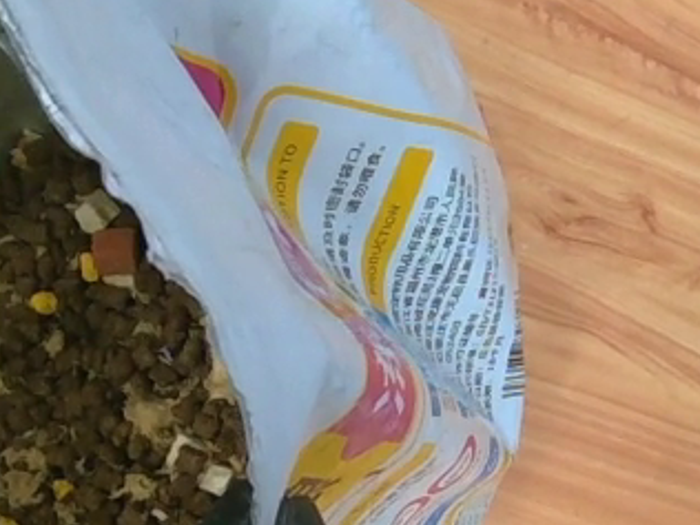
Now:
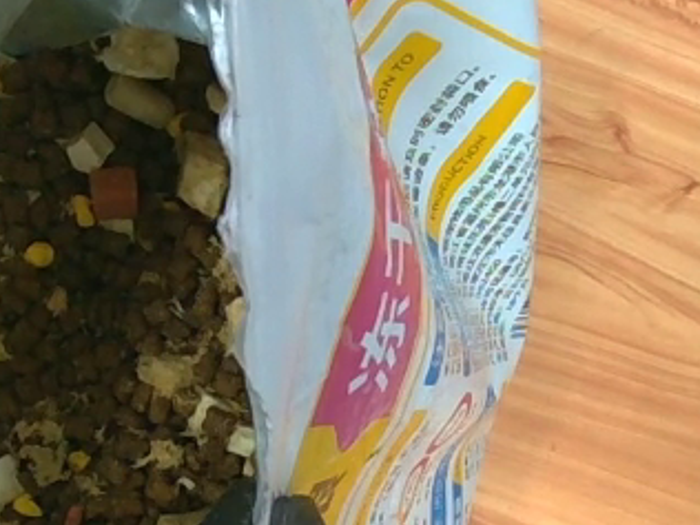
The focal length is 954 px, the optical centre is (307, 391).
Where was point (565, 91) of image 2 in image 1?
[596, 174]
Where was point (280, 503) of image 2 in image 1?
on the gripper
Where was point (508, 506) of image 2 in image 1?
out of view
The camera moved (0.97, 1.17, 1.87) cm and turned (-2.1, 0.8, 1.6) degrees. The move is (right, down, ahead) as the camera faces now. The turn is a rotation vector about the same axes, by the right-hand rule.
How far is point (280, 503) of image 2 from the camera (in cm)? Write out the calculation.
Match in image 1: it moves with the camera, so can't triangulate
Depth ~ 13.3 cm
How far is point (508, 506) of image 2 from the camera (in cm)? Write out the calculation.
Match in image 1: out of view, so can't triangulate
Depth ~ 42.4 cm
